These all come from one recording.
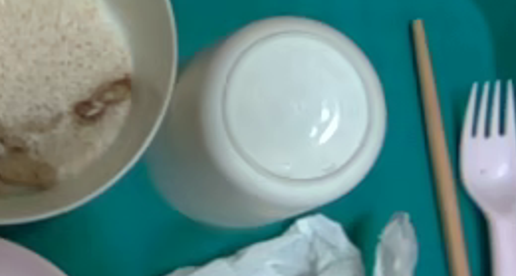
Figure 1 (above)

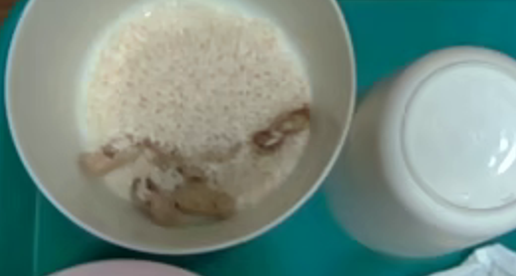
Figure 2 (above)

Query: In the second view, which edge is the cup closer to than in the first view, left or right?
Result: right
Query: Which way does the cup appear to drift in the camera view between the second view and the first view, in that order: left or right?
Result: left
